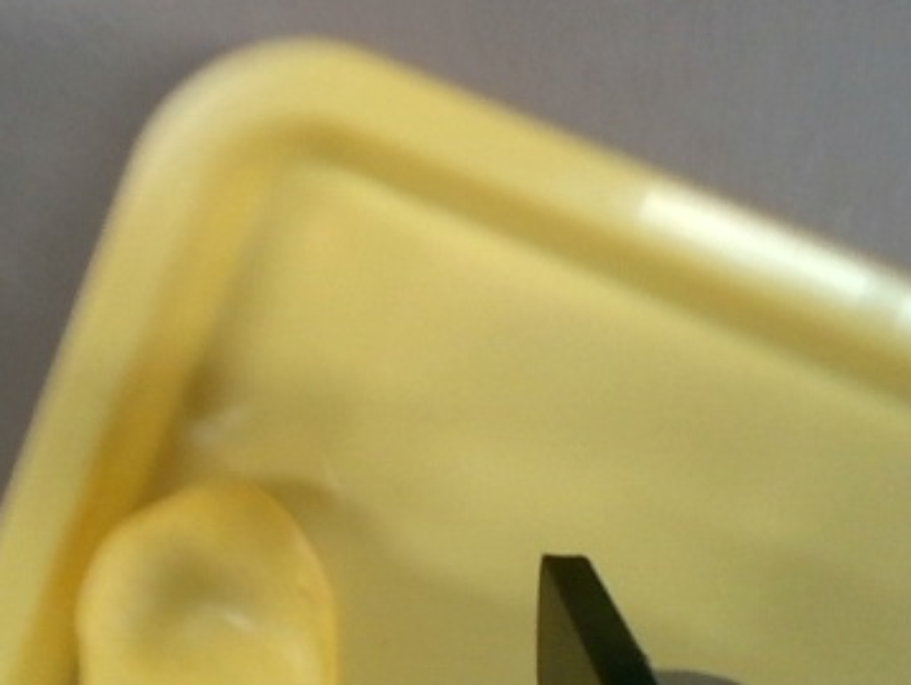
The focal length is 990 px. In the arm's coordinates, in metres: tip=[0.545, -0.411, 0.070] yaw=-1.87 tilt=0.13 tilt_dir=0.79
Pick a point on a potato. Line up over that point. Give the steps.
Potato: at (209, 670)
Spot straight below the gripper: (283, 549)
Offset right in the image ≈ -0.012 m
Offset up in the image ≈ -0.018 m
Image right, in the arm's axes = (cos(yaw), sin(yaw)) = (cos(-1.87), sin(-1.87)) = (-0.295, -0.956)
Image up, in the arm's axes = (-sin(yaw), cos(yaw)) = (0.956, -0.295)
Move = offset right × image right + offset up × image up = -0.012 × (-0.295, -0.956) + (-0.018) × (0.956, -0.295) = (-0.014, 0.017) m
Goal = tip + move = (0.545, -0.411) + (-0.014, 0.017) = (0.531, -0.394) m
Distance to move = √((-0.014)² + 0.017²) = 0.022 m
Lined up before moving (within 0.02 m)? 0.022 ≥ 0.02, so no
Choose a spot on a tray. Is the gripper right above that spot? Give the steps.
Tray: at (713, 467)
Spot straight below the gripper: (283, 549)
Offset right in the image ≈ 0.093 m
Offset up in the image ≈ 0.010 m
Image right, in the arm's axes = (cos(yaw), sin(yaw)) = (cos(-1.87), sin(-1.87)) = (-0.295, -0.956)
Image up, in the arm's axes = (-sin(yaw), cos(yaw)) = (0.956, -0.295)
Move = offset right × image right + offset up × image up = 0.093 × (-0.295, -0.956) + 0.010 × (0.956, -0.295) = (-0.018, -0.092) m
Goal = tip + move = (0.545, -0.411) + (-0.018, -0.092) = (0.527, -0.503) m
Distance to move = √((-0.018)² + (-0.092)²) = 0.094 m
Lined up (within 0.02 m)? 0.094 ≥ 0.02, so no
